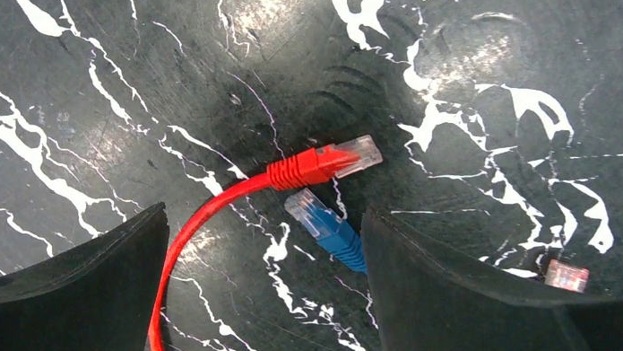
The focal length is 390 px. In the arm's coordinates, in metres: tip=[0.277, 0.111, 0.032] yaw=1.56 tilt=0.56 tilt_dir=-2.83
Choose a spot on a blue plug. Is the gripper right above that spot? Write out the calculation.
Blue plug: at (333, 233)
Spot straight below the gripper: (256, 195)
Error right in the picture ≈ 0.033 m
Error up in the picture ≈ -0.011 m
Picture right, in the arm's axes = (cos(yaw), sin(yaw)) = (cos(1.56), sin(1.56)) = (0.011, 1.000)
Picture up, in the arm's axes = (-sin(yaw), cos(yaw)) = (-1.000, 0.011)
Move = error right × picture right + error up × picture up = 0.033 × (0.011, 1.000) + (-0.011) × (-1.000, 0.011) = (0.011, 0.033) m
Target = tip + move = (0.277, 0.111) + (0.011, 0.033) = (0.288, 0.144) m
Length of the move = √(0.011² + 0.033²) = 0.035 m
Lined up (within 0.02 m)? 0.035 ≥ 0.02, so no
